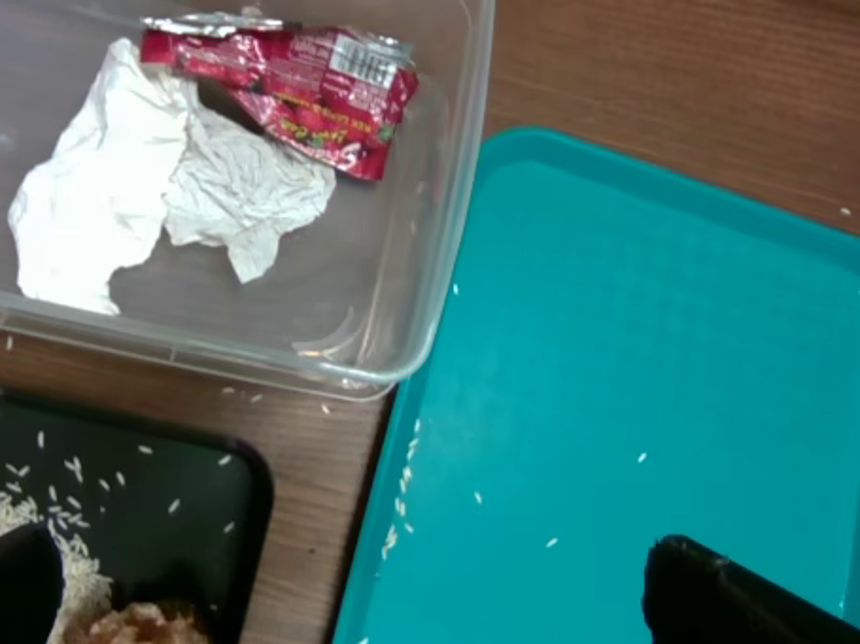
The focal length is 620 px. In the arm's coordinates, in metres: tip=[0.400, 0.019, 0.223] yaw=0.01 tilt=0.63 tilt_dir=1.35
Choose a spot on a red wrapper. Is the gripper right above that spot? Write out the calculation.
Red wrapper: pixel (322, 82)
Where the gripper would land: (281, 473)
Offset right in the picture ≈ 0.014 m
Offset up in the picture ≈ 0.200 m
Picture right, in the arm's axes = (cos(yaw), sin(yaw)) = (cos(0.01), sin(0.01)) = (1.000, 0.010)
Picture up, in the arm's axes = (-sin(yaw), cos(yaw)) = (-0.010, 1.000)
Move = offset right × picture right + offset up × picture up = 0.014 × (1.000, 0.010) + 0.200 × (-0.010, 1.000) = (0.012, 0.200) m
Goal = tip + move = (0.400, 0.019) + (0.012, 0.200) = (0.412, 0.219) m
Length of the move = √(0.012² + 0.200²) = 0.200 m
Lined up (within 0.02 m)? 0.200 ≥ 0.02, so no
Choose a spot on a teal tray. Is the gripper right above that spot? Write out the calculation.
Teal tray: pixel (666, 388)
Where the gripper would land: (281, 473)
Offset right in the picture ≈ 0.218 m
Offset up in the picture ≈ 0.048 m
Picture right, in the arm's axes = (cos(yaw), sin(yaw)) = (cos(0.01), sin(0.01)) = (1.000, 0.010)
Picture up, in the arm's axes = (-sin(yaw), cos(yaw)) = (-0.010, 1.000)
Move = offset right × picture right + offset up × picture up = 0.218 × (1.000, 0.010) + 0.048 × (-0.010, 1.000) = (0.218, 0.050) m
Goal = tip + move = (0.400, 0.019) + (0.218, 0.050) = (0.618, 0.069) m
Length of the move = √(0.218² + 0.050²) = 0.224 m
Lined up (within 0.02 m)? 0.224 ≥ 0.02, so no
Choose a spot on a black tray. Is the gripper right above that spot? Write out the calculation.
Black tray: pixel (171, 556)
Where the gripper would land: (281, 473)
Offset right in the picture ≈ -0.053 m
Offset up in the picture ≈ -0.039 m
Picture right, in the arm's axes = (cos(yaw), sin(yaw)) = (cos(0.01), sin(0.01)) = (1.000, 0.010)
Picture up, in the arm's axes = (-sin(yaw), cos(yaw)) = (-0.010, 1.000)
Move = offset right × picture right + offset up × picture up = -0.053 × (1.000, 0.010) + (-0.039) × (-0.010, 1.000) = (-0.053, -0.040) m
Goal = tip + move = (0.400, 0.019) + (-0.053, -0.040) = (0.347, -0.021) m
Length of the move = √((-0.053)² + (-0.040)²) = 0.066 m
Lined up (within 0.02 m)? 0.066 ≥ 0.02, so no
